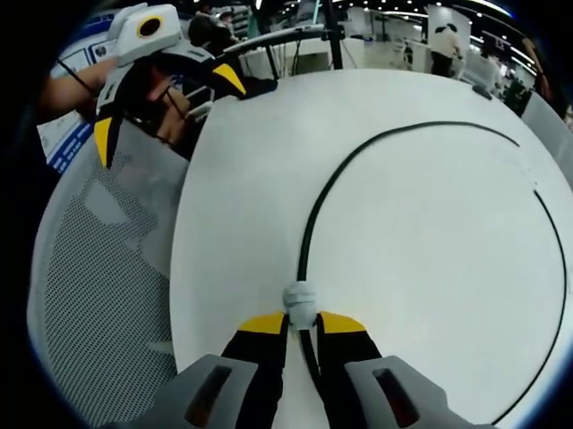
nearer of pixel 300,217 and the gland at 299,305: the gland at 299,305
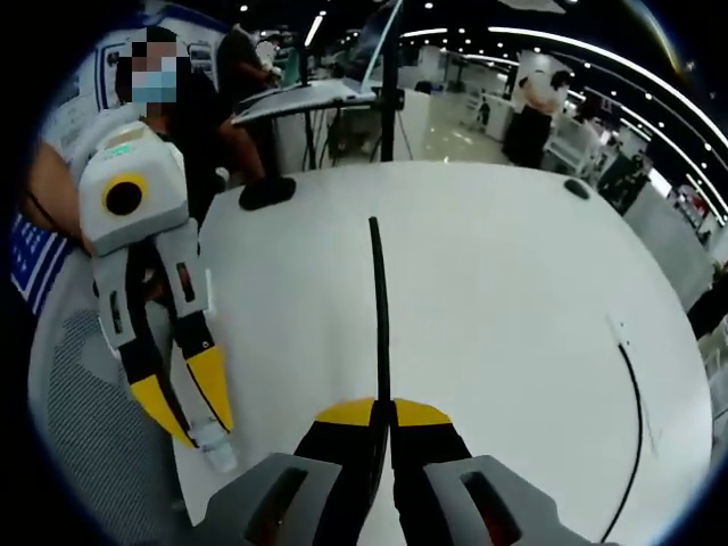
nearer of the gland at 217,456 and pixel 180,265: the gland at 217,456
